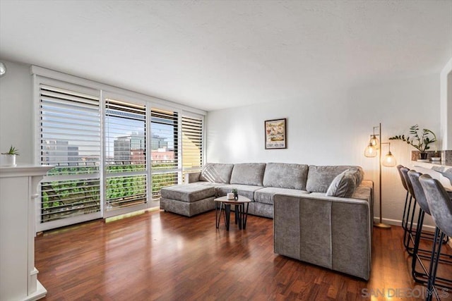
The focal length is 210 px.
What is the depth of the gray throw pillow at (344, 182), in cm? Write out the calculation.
Opposite edges: (328, 186), (357, 186)
Actual span ≈ 29.2 cm
Span in pixels = 357 − 328 = 29 px
Depth = focal length × actual span ÷ span in pixels = 210 × 29.2 ÷ 29 = 211.4 cm
